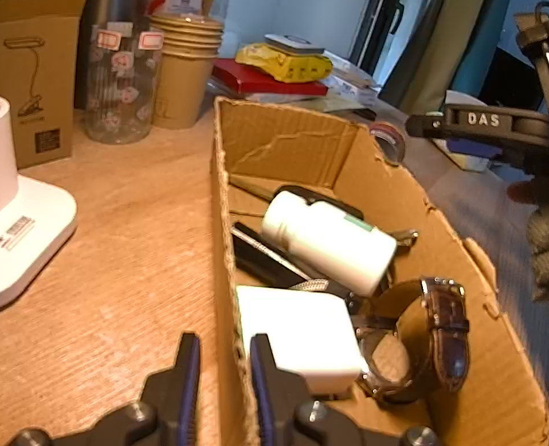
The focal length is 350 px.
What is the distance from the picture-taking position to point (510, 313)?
0.268 metres

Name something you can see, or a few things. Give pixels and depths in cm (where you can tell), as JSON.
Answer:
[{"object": "torn brown cardboard box", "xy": [389, 174], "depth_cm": 23.6}, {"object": "flat white square adapter", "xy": [298, 337], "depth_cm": 14.0}, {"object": "white plastic bottle", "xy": [329, 241], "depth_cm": 19.1}, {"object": "brown leather-strap wristwatch", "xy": [424, 340]}, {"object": "round wooden tabletop", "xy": [23, 335], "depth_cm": 12.5}]

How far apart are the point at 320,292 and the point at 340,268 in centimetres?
1.8

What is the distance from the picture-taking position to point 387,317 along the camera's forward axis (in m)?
0.182

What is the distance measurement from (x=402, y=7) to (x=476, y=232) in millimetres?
1020

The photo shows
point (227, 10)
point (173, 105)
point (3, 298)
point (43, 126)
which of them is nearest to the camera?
point (3, 298)

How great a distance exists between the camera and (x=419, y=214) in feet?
0.665

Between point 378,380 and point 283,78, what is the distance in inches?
15.83

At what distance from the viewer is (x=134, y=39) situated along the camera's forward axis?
9.12 inches

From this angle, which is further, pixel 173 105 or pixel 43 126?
pixel 173 105

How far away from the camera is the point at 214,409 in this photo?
0.440 feet

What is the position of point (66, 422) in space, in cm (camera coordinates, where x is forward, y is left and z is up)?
(10.4, 8.0, -7.9)

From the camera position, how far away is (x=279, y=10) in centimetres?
233.5

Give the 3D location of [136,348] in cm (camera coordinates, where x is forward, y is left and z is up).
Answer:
(14.4, 6.3, -5.7)

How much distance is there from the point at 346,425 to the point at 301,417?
0.037 ft

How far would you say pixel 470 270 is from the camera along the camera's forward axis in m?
0.157

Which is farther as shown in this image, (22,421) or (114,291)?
(114,291)

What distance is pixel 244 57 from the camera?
1.544ft
